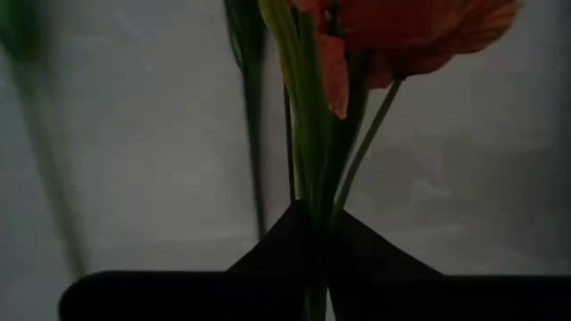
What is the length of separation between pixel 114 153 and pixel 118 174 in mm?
13

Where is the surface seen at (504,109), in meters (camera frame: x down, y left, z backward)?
(-0.028, -0.118, -0.157)

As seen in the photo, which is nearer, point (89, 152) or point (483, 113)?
point (483, 113)

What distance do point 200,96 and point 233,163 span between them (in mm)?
45

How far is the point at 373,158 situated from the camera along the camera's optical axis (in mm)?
167

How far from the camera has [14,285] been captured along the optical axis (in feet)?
0.67

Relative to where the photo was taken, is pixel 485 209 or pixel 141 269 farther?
pixel 141 269

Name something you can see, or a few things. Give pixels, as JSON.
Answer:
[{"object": "blossoms", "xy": [402, 26]}]

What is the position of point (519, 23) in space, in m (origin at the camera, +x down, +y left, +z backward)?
(-0.073, -0.123, -0.153)

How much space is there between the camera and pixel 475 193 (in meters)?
0.16

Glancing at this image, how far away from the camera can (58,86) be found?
0.611 ft

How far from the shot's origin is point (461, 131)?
160mm

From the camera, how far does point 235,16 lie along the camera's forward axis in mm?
164

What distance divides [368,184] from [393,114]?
42 mm

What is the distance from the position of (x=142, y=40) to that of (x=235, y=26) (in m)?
0.06

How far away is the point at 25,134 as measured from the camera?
19.2 centimetres

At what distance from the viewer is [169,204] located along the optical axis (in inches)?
7.28

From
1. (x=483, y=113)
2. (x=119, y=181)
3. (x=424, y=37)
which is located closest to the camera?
(x=424, y=37)
